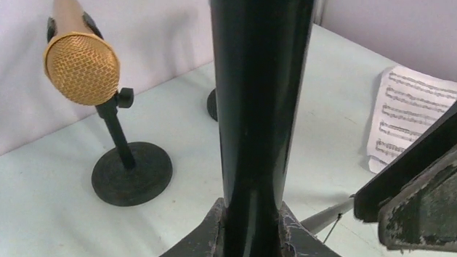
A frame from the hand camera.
Do the gripper's fingertips sit within 10 centimeters of the round-based holder at 126,186, measured in a straight line?
(1) No (2) Yes
1
In which horizontal direction in the image should the gripper be moved to increase its clearance from the tan microphone?
(1) left (2) right
2
In terms of distance from the camera, is the tan microphone closer or farther than the round-based holder at 126,186?
(1) closer (2) farther
1
